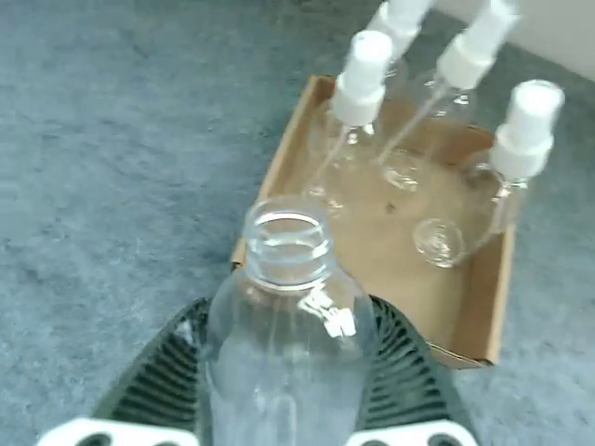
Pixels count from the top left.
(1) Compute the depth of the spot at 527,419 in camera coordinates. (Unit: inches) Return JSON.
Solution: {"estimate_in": 9.9}
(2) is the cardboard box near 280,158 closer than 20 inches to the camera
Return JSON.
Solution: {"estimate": true}
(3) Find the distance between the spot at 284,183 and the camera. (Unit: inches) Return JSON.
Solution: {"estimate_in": 12.0}
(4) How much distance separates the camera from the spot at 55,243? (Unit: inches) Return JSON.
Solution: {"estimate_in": 10.7}
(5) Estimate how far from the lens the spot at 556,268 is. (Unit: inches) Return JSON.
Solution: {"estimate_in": 11.7}
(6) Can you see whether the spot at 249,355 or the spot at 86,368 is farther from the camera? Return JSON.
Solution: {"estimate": "spot at 86,368"}
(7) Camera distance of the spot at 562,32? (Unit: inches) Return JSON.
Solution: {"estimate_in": 14.8}
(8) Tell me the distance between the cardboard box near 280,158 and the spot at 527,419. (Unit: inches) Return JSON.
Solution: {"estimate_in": 8.7}
